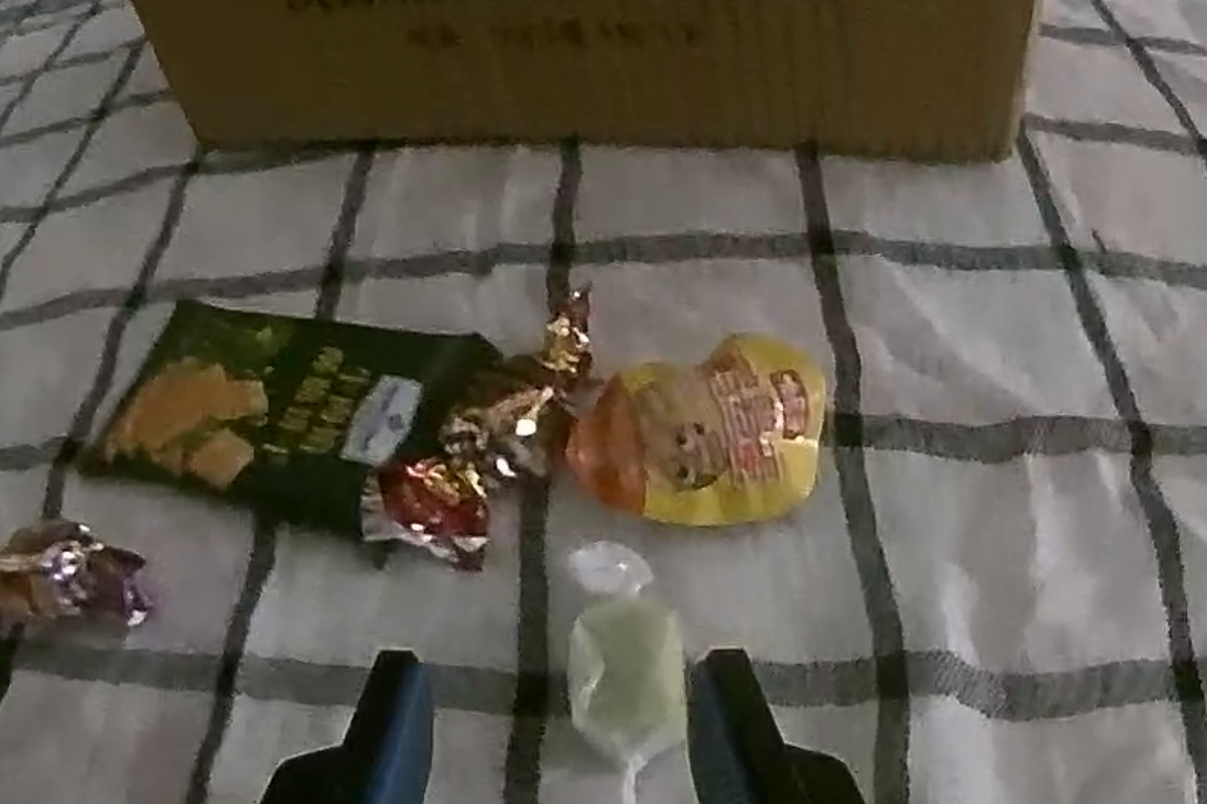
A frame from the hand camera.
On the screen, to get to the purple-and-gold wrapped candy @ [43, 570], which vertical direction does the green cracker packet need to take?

down

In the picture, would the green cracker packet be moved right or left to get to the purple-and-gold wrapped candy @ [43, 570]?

left

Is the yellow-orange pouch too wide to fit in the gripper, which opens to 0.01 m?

yes

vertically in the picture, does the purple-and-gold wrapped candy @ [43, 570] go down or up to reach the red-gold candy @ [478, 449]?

up

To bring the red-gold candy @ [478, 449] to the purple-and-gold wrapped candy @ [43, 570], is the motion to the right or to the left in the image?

left

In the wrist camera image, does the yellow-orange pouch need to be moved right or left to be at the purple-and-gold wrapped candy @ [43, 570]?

left

